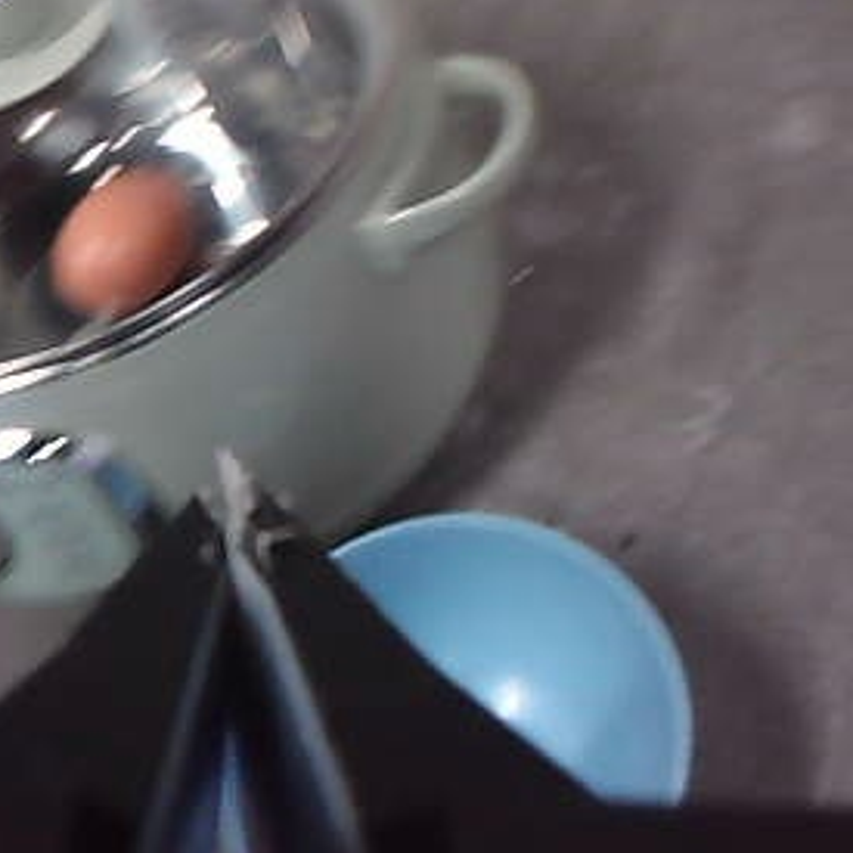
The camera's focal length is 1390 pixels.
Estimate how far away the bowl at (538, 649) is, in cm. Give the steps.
Physical size ≈ 9.4 cm
Opposite edges: (406, 521), (692, 750)
Apparent size = sqrt((692 - 406)^2 + (750 - 521)^2) = 366 px
Distance from the camera = focal length * physical size / apparent size = 1390 * 9.4 / 366 = 35.7 cm
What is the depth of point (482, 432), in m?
0.475
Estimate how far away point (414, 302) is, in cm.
41.1
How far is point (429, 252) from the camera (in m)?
0.410
